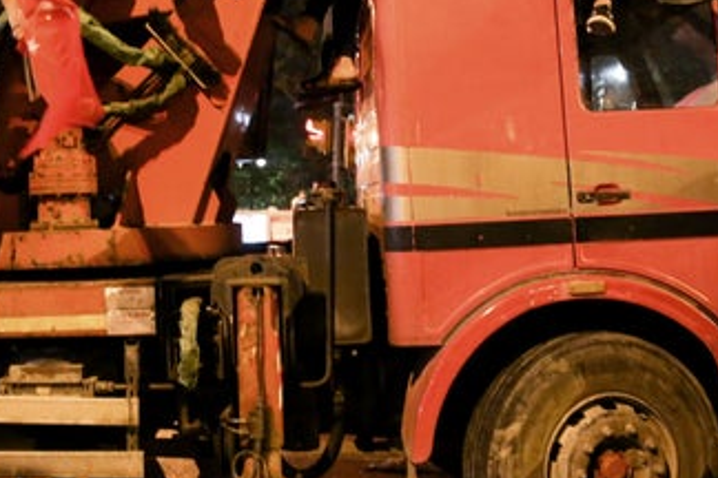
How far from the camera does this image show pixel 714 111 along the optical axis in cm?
456

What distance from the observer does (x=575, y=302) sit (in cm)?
456

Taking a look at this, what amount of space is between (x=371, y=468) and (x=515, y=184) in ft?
11.6

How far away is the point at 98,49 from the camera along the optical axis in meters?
4.88

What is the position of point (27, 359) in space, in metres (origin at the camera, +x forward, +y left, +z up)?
(4.45, 1.50, -0.55)

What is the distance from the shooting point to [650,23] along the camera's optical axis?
4.58 meters

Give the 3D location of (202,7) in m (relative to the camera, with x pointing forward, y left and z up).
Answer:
(4.95, 0.80, 1.19)

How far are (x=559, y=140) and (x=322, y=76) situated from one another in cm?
173

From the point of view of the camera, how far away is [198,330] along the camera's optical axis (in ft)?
14.7

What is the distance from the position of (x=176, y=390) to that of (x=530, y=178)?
1.88 meters

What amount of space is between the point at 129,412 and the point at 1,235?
1.05 m

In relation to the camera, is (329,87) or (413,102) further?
(329,87)

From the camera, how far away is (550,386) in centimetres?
448

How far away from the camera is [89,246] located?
175 inches

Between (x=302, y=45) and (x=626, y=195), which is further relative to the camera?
(x=302, y=45)

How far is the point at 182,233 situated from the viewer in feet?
15.6

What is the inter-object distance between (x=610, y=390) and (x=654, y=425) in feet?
0.81

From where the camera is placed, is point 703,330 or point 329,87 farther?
point 329,87

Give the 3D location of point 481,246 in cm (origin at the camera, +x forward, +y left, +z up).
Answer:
(445, -53, -3)

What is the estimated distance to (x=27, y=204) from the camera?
16.0 feet

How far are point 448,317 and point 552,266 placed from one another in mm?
511
